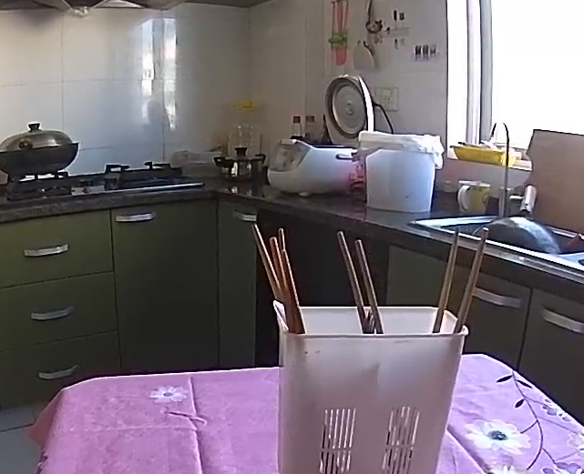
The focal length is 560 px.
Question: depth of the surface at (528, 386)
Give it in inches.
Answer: About 26.4 inches

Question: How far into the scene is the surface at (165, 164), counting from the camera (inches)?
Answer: About 93.9 inches

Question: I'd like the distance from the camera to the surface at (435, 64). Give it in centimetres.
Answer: About 183.6 centimetres

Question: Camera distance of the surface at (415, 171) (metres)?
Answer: About 1.543 metres

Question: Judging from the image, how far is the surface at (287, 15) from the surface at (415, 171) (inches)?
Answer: About 47.6 inches

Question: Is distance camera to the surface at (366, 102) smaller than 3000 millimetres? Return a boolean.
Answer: True

